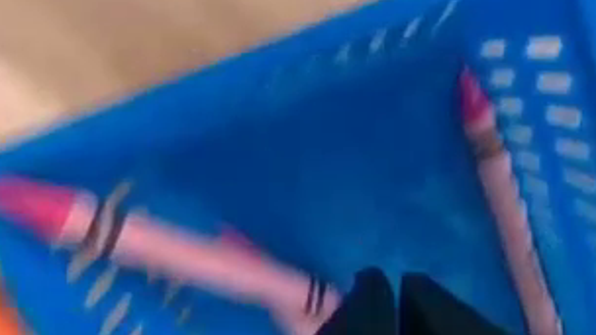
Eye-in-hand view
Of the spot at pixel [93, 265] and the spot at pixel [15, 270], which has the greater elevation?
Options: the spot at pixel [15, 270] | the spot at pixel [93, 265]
the spot at pixel [15, 270]

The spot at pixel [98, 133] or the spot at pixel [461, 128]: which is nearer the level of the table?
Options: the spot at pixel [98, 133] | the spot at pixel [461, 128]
the spot at pixel [461, 128]

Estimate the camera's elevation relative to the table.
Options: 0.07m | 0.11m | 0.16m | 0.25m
0.16m

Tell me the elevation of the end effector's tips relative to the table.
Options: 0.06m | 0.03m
0.06m

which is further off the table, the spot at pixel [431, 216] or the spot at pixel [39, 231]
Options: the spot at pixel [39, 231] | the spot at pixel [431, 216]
the spot at pixel [39, 231]

